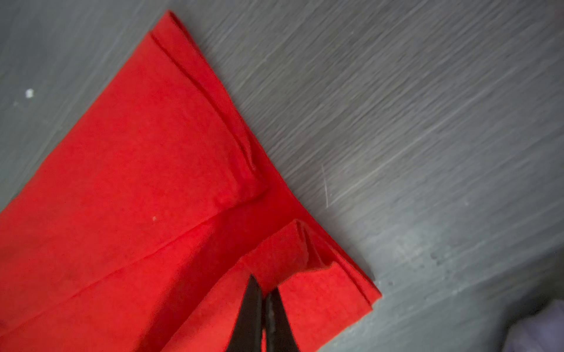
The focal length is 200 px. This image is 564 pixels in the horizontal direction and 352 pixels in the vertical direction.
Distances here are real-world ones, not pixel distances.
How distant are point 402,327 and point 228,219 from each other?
0.460 ft

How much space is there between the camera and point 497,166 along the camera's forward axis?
111 millimetres

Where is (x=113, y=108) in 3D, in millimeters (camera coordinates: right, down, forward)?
(-120, -49, 151)

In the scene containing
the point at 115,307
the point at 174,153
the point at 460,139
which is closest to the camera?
the point at 460,139

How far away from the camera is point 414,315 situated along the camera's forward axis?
132mm

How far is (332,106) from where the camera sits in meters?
0.124

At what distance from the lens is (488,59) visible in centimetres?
10.5

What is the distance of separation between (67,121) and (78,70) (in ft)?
0.134

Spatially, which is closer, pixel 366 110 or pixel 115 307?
pixel 366 110

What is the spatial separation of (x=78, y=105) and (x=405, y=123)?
0.801 ft

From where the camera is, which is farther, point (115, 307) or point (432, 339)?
point (115, 307)

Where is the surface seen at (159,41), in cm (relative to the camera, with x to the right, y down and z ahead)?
(-7.9, -9.0, 13.9)

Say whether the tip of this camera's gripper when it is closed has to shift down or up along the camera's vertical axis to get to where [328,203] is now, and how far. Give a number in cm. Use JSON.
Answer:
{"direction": "up", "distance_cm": 3.4}

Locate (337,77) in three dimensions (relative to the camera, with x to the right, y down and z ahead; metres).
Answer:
(0.041, -0.058, 0.121)

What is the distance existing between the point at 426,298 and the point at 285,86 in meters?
0.160

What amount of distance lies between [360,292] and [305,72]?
0.465 ft

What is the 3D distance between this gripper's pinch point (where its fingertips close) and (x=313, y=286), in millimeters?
60

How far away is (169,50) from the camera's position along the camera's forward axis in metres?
0.138

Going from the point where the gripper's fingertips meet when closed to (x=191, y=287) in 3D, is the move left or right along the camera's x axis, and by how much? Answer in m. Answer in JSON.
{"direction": "left", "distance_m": 0.063}

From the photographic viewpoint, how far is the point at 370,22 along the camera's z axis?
0.373ft

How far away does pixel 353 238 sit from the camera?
133 millimetres

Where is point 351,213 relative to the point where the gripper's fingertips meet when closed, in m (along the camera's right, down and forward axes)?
(0.054, -0.028, 0.037)

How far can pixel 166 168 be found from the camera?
0.148m

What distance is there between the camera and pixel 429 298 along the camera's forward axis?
12.9cm

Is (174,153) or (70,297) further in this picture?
(70,297)

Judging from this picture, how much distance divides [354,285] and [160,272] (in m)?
0.150

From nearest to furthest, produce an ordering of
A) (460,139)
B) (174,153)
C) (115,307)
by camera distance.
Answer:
(460,139), (174,153), (115,307)
